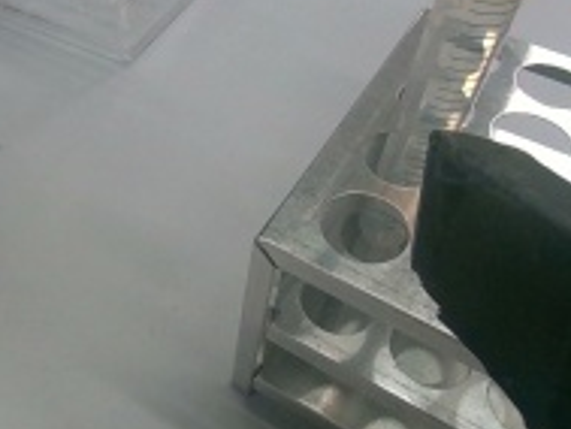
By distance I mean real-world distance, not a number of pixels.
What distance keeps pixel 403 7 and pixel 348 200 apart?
0.686 ft

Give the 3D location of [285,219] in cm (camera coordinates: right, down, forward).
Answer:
(-0.1, 0.1, 14.5)

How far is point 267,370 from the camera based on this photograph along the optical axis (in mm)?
186

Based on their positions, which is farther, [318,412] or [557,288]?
[318,412]

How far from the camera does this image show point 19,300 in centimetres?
20.1

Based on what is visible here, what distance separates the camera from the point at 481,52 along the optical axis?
0.152 meters

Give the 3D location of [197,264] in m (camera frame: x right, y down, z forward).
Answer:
(-0.030, 0.017, 0.221)

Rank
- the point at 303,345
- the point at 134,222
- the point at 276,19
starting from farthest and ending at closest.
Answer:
1. the point at 276,19
2. the point at 134,222
3. the point at 303,345

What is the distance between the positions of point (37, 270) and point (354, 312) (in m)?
0.108

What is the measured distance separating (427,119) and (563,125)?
3.3 cm

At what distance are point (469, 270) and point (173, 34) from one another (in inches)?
9.15

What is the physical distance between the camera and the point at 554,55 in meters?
0.190

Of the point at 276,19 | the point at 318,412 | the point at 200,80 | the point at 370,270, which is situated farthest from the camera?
the point at 276,19

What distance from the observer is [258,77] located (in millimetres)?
286

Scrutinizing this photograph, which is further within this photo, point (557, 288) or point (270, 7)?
point (270, 7)

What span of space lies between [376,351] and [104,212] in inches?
4.43

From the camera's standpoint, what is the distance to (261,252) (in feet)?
0.469

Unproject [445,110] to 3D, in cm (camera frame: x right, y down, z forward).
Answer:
(3.7, -2.5, 16.5)

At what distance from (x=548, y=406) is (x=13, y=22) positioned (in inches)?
11.02

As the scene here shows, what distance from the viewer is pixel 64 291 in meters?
0.206

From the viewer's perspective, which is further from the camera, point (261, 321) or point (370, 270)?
point (261, 321)

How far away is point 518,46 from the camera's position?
0.634ft

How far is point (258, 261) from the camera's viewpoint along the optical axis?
14.6 cm
